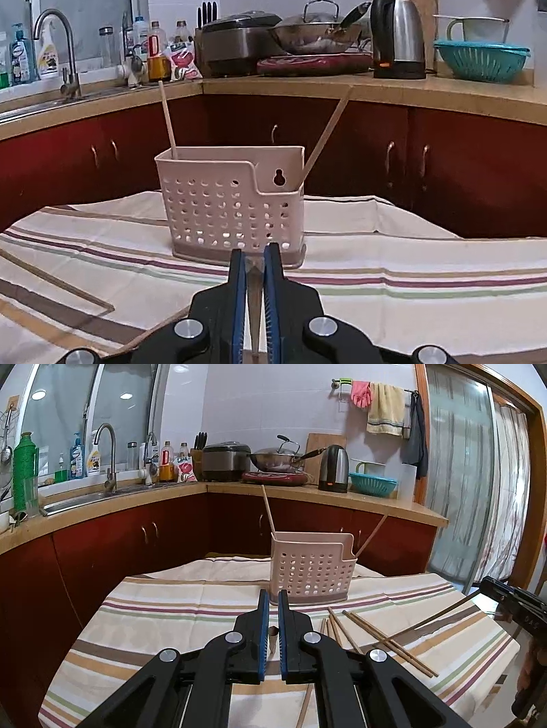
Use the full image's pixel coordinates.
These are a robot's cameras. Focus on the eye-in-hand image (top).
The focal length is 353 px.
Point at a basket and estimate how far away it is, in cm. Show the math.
Pixel: (235, 204)
Edges: (161, 190), (304, 209)
Apparent size = √((304 − 161)² + (209 − 190)²) = 144 px
Actual size ≈ 18.4 cm
Depth = focal length × actual size ÷ apparent size = 353 × 18.4 ÷ 144 = 45.1 cm
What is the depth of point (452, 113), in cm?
59.9
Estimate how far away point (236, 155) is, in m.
0.461
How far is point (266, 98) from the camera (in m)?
0.958
